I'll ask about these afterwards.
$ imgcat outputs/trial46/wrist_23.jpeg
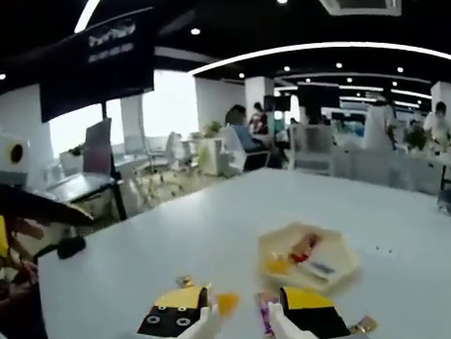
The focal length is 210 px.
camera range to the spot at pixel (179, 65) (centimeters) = 501
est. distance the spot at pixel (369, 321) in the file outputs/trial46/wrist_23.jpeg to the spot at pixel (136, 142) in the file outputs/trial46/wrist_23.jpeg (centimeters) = 491
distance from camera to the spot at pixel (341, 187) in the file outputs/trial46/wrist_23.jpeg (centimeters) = 79
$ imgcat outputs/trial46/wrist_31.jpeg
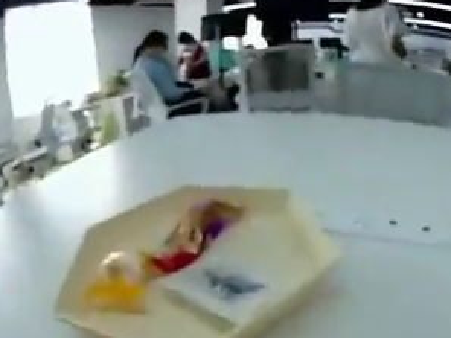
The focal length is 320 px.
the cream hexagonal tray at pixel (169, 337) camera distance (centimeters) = 18
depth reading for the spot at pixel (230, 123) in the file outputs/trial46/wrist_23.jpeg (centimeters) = 256
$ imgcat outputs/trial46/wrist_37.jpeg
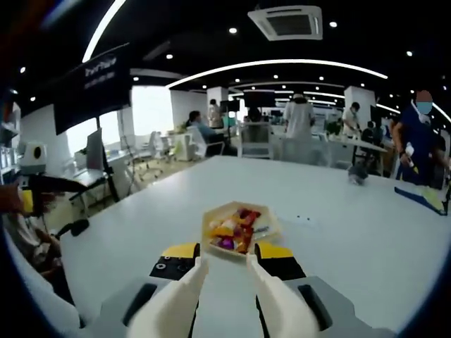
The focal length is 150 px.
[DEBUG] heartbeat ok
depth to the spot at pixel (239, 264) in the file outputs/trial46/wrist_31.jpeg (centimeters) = 24
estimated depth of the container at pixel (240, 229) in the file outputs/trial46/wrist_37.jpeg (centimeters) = 35
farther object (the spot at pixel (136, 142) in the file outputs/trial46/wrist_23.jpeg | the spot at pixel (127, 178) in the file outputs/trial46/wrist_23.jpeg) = spot at pixel (136, 142) in the file outputs/trial46/wrist_23.jpeg
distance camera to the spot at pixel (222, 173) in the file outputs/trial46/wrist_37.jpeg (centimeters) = 82
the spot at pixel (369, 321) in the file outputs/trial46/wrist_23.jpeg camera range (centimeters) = 19
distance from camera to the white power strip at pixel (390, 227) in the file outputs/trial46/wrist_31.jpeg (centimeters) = 27
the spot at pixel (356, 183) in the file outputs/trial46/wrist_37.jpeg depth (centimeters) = 56
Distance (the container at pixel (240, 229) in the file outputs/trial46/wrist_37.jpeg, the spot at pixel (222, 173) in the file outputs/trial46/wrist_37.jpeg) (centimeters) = 50
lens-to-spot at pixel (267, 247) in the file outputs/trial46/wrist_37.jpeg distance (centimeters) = 10
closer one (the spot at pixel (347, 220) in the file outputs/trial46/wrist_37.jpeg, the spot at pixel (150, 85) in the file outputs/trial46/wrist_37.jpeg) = spot at pixel (347, 220) in the file outputs/trial46/wrist_37.jpeg
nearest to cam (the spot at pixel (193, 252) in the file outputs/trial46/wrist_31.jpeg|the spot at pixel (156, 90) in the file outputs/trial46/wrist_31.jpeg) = spot at pixel (193, 252) in the file outputs/trial46/wrist_31.jpeg
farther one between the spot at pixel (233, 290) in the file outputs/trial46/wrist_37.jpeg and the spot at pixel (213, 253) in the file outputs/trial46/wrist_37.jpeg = spot at pixel (213, 253) in the file outputs/trial46/wrist_37.jpeg
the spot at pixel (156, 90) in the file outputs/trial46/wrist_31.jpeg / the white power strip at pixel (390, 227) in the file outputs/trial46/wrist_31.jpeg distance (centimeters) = 213
